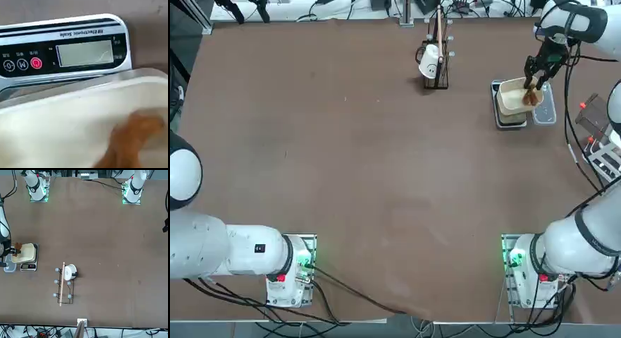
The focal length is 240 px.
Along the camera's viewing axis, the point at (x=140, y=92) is 206 mm out.
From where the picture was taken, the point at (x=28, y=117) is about 256 mm away.
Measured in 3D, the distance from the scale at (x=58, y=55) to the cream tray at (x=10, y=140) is 103 mm.
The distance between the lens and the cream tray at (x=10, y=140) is 263 mm.
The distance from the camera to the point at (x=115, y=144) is 216 mm.
